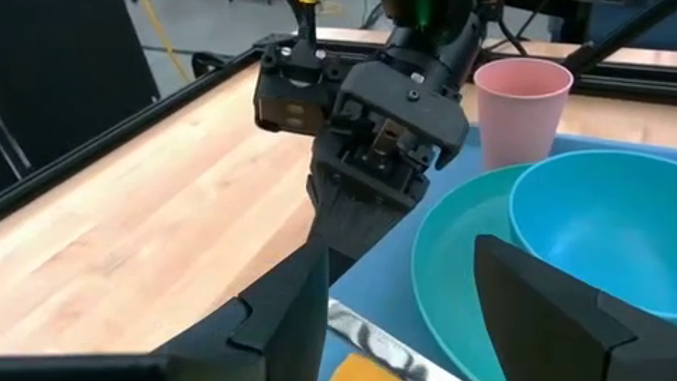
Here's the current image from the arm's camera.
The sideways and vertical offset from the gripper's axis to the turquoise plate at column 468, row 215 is 8.6 centimetres right and 11.3 centimetres down.
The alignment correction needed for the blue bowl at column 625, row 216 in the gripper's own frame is 18.7 centimetres right and 8.9 centimetres down.
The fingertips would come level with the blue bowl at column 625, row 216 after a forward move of 20.5 centimetres.
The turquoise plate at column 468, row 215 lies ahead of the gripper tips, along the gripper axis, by 25.8 centimetres.
